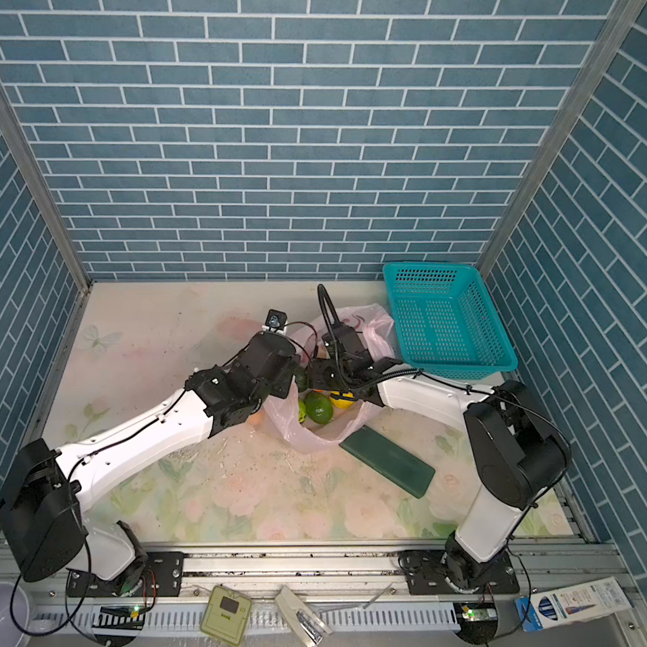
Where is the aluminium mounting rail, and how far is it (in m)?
(387, 561), 0.785 m
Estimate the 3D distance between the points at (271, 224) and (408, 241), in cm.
39.8
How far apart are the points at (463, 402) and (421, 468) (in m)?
0.399
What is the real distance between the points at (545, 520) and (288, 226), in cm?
88.2
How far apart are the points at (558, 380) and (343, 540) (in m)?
0.605
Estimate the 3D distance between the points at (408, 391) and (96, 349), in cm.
80.8
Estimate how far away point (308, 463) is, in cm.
89.1
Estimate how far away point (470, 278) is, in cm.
113.5
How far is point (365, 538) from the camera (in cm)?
80.5
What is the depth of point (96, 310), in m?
1.181
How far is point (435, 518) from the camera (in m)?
0.820
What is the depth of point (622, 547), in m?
0.775
